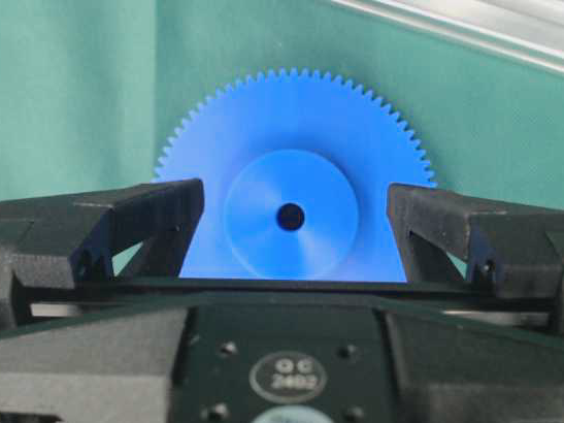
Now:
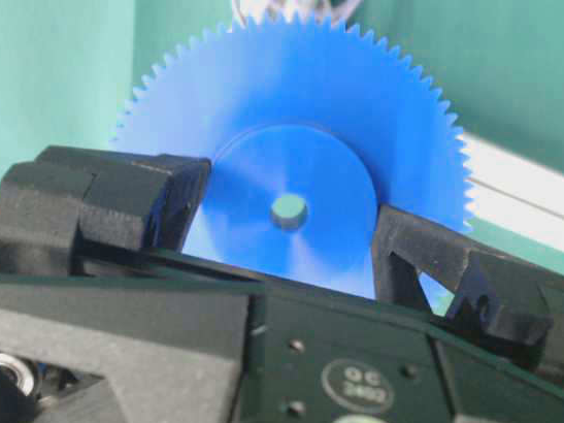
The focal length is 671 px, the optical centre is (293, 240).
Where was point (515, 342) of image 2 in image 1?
on the gripper
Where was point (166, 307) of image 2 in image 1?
moved
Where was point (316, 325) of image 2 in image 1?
moved
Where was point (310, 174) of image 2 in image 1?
moved
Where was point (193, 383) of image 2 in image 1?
moved
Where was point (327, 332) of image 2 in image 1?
moved
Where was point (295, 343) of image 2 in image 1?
moved
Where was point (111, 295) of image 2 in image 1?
moved
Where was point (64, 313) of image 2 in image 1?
moved
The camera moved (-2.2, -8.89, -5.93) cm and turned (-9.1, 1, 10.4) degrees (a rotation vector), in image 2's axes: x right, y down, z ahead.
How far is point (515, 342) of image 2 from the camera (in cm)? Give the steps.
Same point in image 1: it moves with the camera, so can't triangulate
Depth by eye ≈ 12.1 cm
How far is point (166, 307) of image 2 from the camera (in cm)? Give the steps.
Same point in image 1: it moved, so can't triangulate
Depth by eye ≈ 9.5 cm
